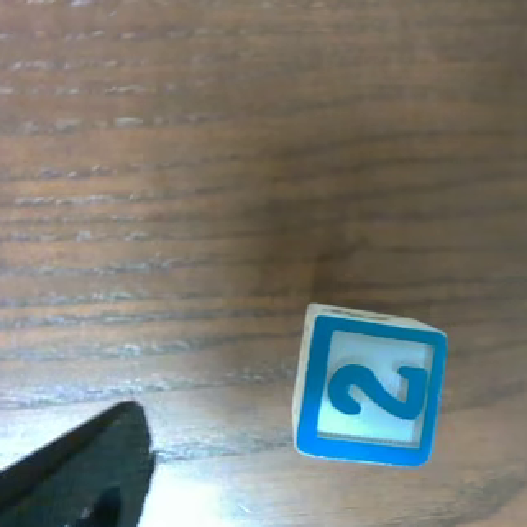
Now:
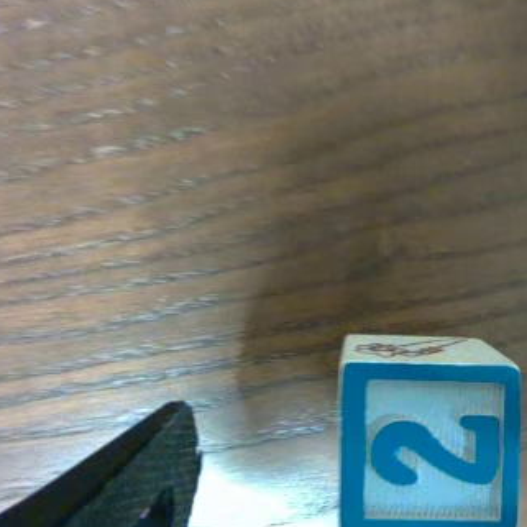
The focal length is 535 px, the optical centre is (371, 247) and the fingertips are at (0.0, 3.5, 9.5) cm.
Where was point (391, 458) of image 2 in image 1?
[343, 393]
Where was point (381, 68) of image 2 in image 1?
[366, 93]
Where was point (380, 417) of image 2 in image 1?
[339, 360]
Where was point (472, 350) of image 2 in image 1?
[409, 322]
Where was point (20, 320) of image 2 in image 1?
[27, 255]
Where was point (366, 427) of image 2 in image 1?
[327, 366]
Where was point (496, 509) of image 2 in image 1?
[417, 439]
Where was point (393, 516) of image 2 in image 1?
[338, 437]
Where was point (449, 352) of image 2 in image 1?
[392, 320]
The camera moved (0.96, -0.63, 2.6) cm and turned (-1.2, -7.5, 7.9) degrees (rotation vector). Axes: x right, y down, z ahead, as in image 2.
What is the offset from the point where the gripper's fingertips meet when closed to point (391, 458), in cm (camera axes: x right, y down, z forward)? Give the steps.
Same point in image 1: (343, 393)
Lens distortion: small
With the camera's turn undone = (343, 393) rotated by (1.2, 7.5, -7.9) degrees = (432, 379)
Disparity in y = 379 − 458 = -79 px
Pixels from centre = 379 − 247 = 132 px
Depth = (focal length × move down − pixels from centre × move ahead) ÷ disparity = (535 × (-0.63) − 132 × 2.6) ÷ (-79) = (-337.05 − 343.2) ÷ (-79) = -680.25 ÷ (-79) = 8.6 cm
Right of the camera = (x − centre x) × depth ÷ focal length = (391 − 371) × 8.6 ÷ 535 = 0.3 cm
Down from the camera = (y − centre y) × depth ÷ focal length = (458 − 247) × 8.6 ÷ 535 = 3.4 cm
Offset = (right, down, depth) − fingertips = (0.3, 3.4, 8.6) − (0.0, 3.5, 9.5) = (0.3, -0.1, -0.9) cm
Would closing now pinch that exact spot? yes
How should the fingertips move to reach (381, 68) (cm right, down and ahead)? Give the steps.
Same point in image 1: (366, 93)
Lens distortion: small
With the camera's turn undone = (366, 93) rotated by (1.2, 7.5, -7.9) degrees = (414, 77)
Disparity in x = 414 − 381 = 33 px
Pixels from centre = 414 − 371 = 43 px
Depth = (focal length × move right − pixels from centre × move ahead) ÷ disparity = (535 × 0.96 − 43 × 2.6) ÷ 33 = (513.6 − 111.8) ÷ 33 = 401.8 ÷ 33 = 12.2 cm
Right of the camera = (x − centre x) × depth ÷ focal length = (381 − 371) × 12.2 ÷ 535 = 0.2 cm
Down from the camera = (y − centre y) × depth ÷ focal length = (68 − 247) × 12.2 ÷ 535 = -4.1 cm
Offset = (right, down, depth) − fingertips = (0.2, -4.1, 12.2) − (0.0, 3.5, 9.5) = (0.2, -7.6, 2.7) cm
Would closing now pinch that exact spot? no
